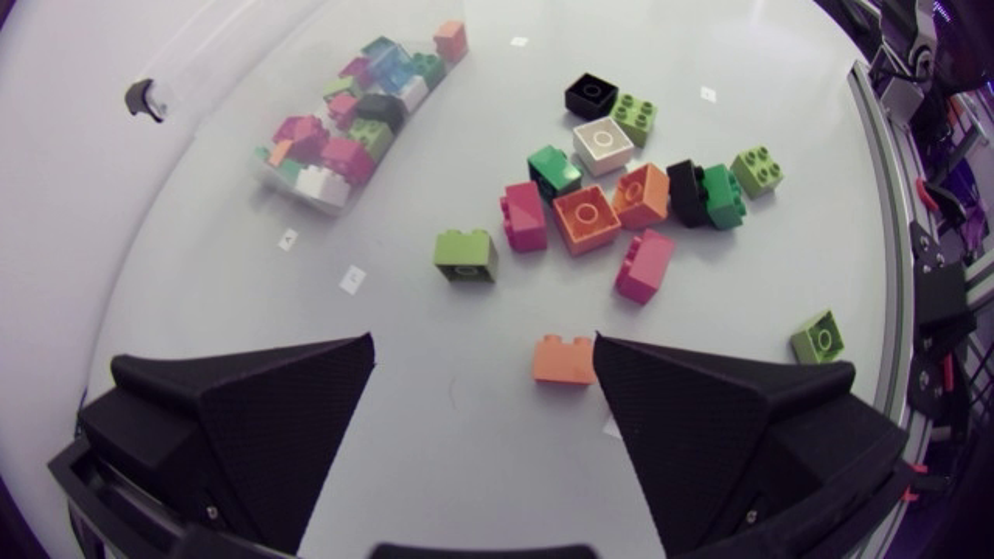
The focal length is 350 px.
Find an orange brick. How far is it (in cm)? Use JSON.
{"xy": [566, 361], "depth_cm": 16.3}
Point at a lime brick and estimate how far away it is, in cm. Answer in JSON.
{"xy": [465, 253], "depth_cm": 19.6}
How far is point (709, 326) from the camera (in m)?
0.181
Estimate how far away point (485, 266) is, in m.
0.208
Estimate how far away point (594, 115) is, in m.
0.244
